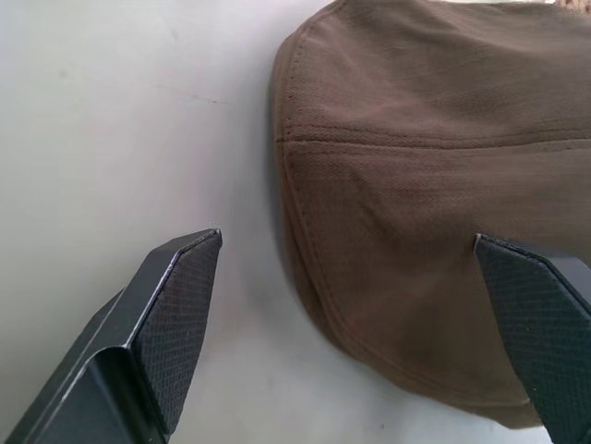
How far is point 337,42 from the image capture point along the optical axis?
0.122 metres

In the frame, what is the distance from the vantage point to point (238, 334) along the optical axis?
102 millimetres

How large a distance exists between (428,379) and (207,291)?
0.067 metres

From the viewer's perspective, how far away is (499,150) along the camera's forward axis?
0.117 metres

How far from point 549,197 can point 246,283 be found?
0.321ft

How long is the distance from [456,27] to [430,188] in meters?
0.074

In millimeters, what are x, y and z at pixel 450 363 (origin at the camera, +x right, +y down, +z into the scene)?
(46, 41, 105)

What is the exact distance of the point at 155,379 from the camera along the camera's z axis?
0.205 feet

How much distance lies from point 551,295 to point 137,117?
10.9 centimetres

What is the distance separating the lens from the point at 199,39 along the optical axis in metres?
0.119

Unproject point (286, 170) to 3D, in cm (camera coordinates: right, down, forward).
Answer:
(-0.1, -1.4, 10.0)

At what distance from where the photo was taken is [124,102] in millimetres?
102

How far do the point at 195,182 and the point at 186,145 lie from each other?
0.012m

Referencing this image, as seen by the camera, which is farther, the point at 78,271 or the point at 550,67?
the point at 550,67

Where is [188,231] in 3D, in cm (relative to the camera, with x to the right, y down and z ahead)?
(-2.8, 0.3, 10.2)

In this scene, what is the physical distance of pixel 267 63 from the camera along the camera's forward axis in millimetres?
133

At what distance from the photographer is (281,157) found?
0.341 feet

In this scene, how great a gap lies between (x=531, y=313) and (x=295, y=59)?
3.60 inches

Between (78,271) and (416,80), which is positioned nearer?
(78,271)

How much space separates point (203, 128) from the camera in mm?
112
